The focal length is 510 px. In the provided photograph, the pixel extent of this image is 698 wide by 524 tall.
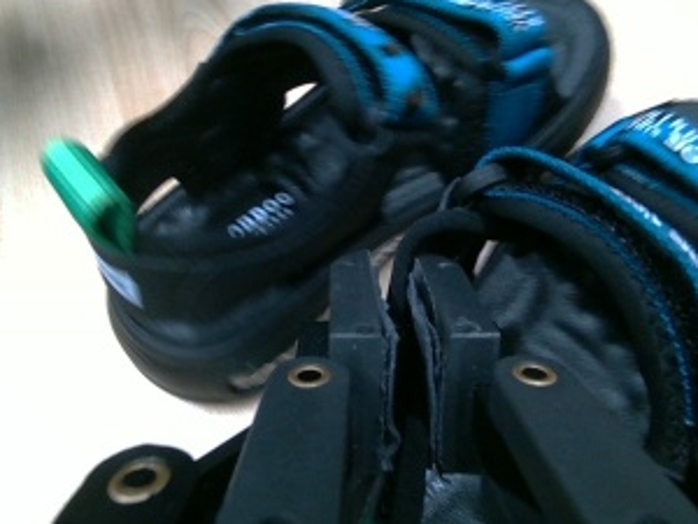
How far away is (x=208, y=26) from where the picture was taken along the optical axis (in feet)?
0.83

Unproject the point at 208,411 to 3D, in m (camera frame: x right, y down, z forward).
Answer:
(-0.046, 0.049, 0.165)

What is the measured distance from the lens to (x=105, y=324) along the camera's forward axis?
0.18 m

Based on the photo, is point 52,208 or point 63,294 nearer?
point 63,294

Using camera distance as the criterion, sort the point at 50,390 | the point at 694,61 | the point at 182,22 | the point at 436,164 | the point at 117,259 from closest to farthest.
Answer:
the point at 117,259 < the point at 436,164 < the point at 50,390 < the point at 694,61 < the point at 182,22

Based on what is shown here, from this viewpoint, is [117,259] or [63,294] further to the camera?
[63,294]

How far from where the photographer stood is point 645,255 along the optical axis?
0.304 feet

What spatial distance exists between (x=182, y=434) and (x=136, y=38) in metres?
0.20

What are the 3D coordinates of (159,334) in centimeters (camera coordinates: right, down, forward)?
(-5.4, 2.1, 14.4)

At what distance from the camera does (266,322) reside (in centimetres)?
13.9

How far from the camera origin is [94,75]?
0.25 m

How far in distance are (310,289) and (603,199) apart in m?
0.08

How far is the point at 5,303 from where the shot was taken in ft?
0.64

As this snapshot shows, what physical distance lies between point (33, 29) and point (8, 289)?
6.40 inches

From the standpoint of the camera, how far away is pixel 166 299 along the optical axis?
0.441ft

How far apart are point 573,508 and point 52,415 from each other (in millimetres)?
177

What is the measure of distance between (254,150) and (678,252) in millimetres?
128

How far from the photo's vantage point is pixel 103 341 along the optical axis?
0.18 metres

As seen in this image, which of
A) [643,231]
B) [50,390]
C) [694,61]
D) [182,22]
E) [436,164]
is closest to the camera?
[643,231]

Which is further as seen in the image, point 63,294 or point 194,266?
point 63,294

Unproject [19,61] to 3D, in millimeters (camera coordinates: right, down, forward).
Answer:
(-173, -105, 262)

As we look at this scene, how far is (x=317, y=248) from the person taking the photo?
0.14 m

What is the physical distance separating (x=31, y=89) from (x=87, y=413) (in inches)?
6.86
